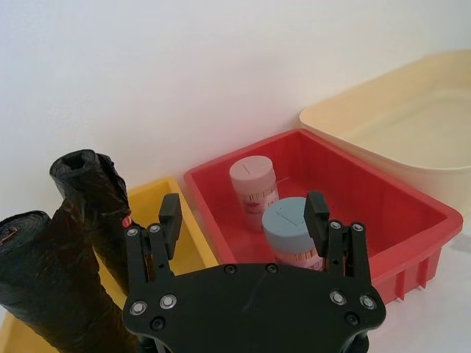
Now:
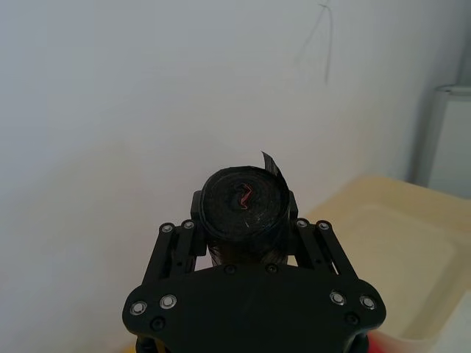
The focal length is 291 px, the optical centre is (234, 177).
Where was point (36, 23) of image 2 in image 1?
out of view
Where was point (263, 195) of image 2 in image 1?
moved
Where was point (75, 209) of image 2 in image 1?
[83, 28]
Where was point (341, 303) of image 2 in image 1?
on the gripper
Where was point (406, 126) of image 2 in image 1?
out of view
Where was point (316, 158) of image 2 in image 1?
[360, 23]
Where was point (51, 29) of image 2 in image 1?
out of view
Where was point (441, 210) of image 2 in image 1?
out of view
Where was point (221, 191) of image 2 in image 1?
moved
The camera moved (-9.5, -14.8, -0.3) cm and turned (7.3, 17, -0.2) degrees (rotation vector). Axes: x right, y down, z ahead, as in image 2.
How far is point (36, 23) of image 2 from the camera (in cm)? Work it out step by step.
Same point in image 1: out of view, so can't triangulate
Estimated depth ~ 20.1 cm
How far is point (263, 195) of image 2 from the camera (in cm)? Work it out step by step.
Same point in image 1: it moved, so can't triangulate
Estimated depth ~ 15.5 cm
